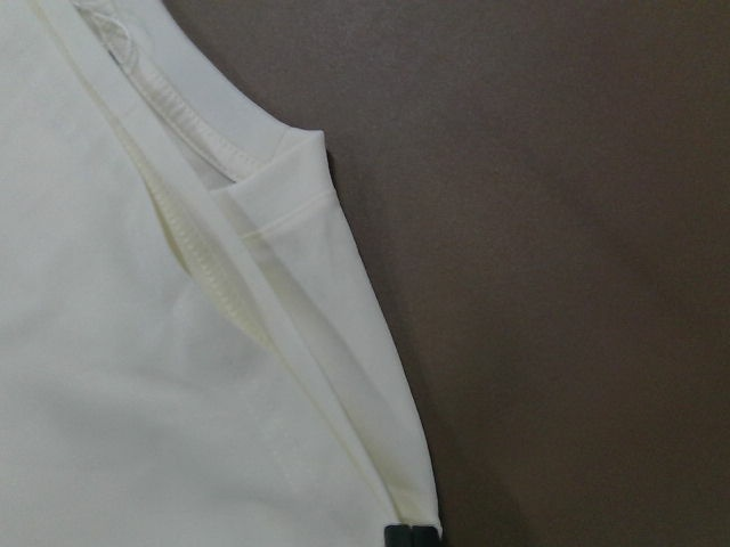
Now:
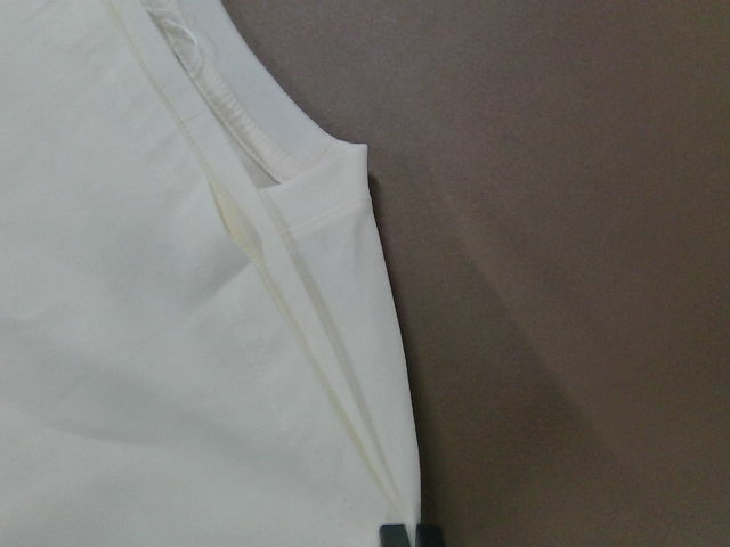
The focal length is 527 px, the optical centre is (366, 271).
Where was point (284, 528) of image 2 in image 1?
out of view
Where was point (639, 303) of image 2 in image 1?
[671, 382]
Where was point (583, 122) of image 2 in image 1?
[607, 167]
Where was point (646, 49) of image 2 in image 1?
[681, 82]
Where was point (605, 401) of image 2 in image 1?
[630, 496]
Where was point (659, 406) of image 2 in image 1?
[694, 503]
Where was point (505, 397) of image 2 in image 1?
[515, 487]
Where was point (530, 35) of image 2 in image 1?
[547, 65]
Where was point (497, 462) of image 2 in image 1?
out of view
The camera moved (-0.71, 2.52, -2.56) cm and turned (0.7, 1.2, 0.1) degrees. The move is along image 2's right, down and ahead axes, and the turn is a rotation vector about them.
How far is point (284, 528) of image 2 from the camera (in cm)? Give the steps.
Same point in image 1: out of view, so can't triangulate
Depth ≈ 19.4 cm
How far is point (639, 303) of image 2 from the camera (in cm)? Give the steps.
Same point in image 1: (671, 382)
Lens distortion: small
Corrected for the turn = (671, 382) rotated by (-0.7, -1.2, -0.1) degrees = (657, 387)
Disparity in y = 387 - 303 = 84 px
Pixels from centre = 387 - 271 = 116 px
Depth = (focal length × move down - pixels from centre × move ahead) / disparity = (527 × 2.52 - 116 × (-2.56)) / 84 = (1328.04 - (-296.96)) / 84 = 1625 / 84 = 19.3 cm
